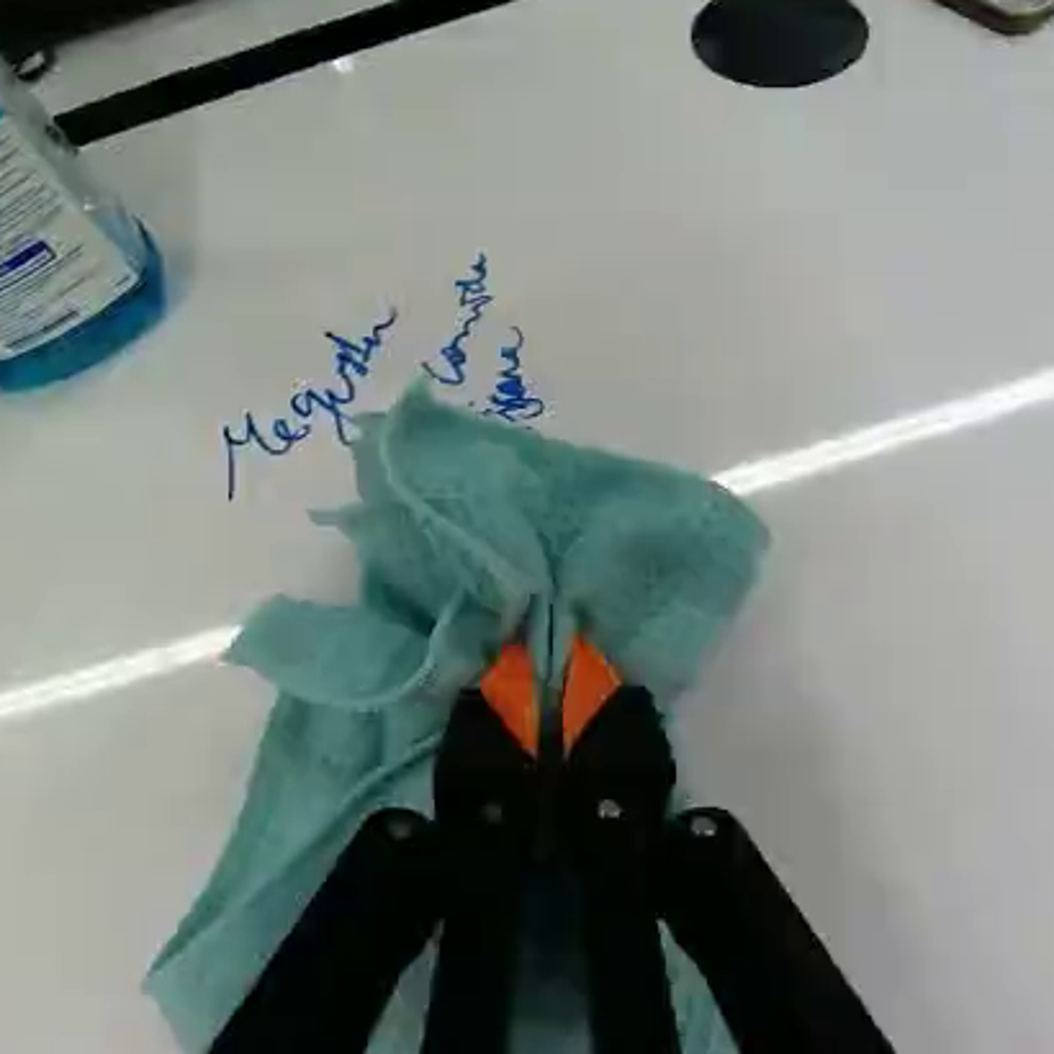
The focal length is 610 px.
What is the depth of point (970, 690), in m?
0.202
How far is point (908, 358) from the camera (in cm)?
24.7
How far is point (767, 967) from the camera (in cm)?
9.7
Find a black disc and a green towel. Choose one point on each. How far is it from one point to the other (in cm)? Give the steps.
Black disc: at (769, 34), depth ≈ 32.1 cm
Green towel: at (497, 530), depth ≈ 16.4 cm
Offset in the image plane ≈ 30.2 cm
Depth offset = 32.1 - 16.4 = 15.7 cm
Distance = √(offset in the image plane² + depth offset²) = √(30.2² + 15.7²) = 34.0 cm
